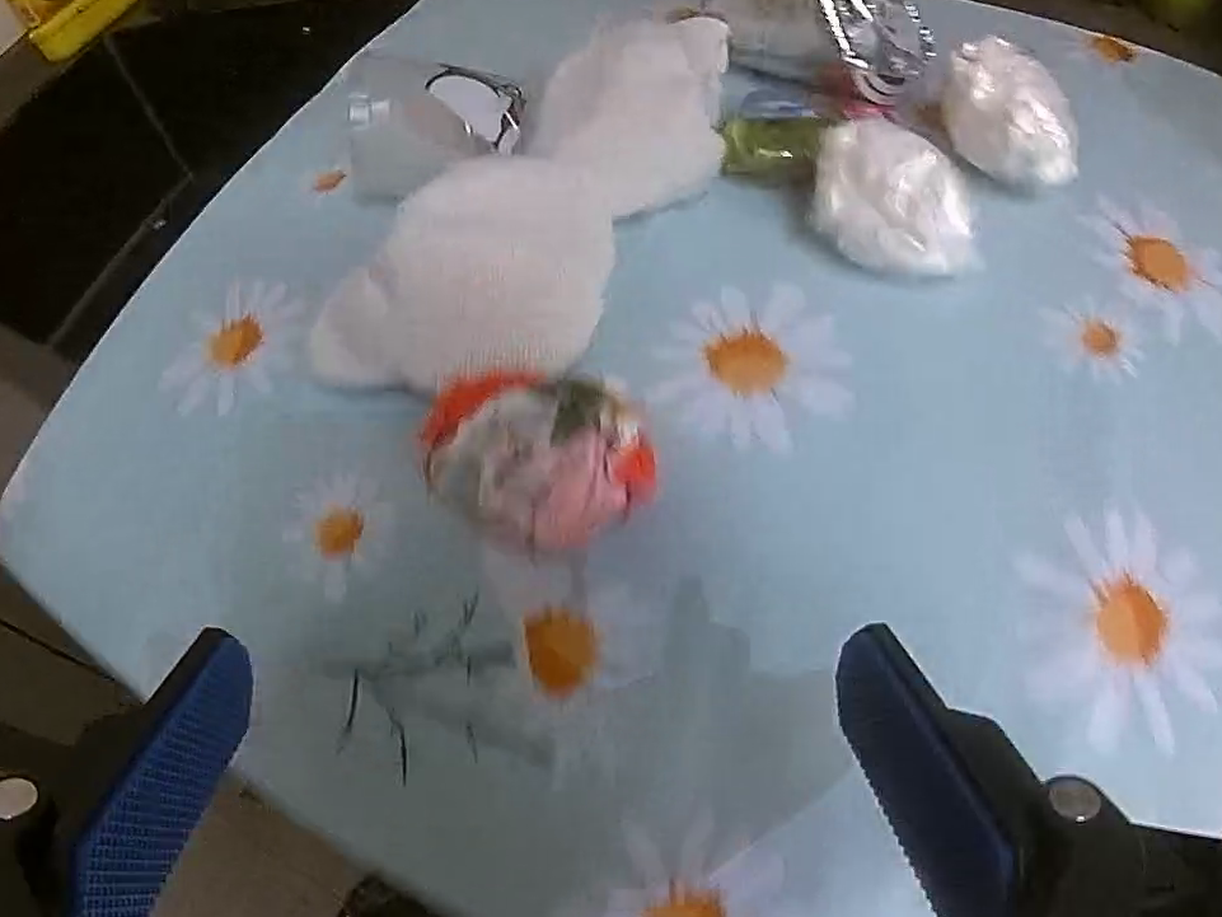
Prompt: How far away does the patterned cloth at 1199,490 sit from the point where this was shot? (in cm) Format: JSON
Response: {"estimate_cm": 16.3}

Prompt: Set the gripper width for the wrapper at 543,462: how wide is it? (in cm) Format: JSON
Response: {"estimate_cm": 4.1}

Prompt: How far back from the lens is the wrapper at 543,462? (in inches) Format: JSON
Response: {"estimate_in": 7.0}

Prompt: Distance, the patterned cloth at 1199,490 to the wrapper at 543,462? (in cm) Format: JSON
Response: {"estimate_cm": 18.8}

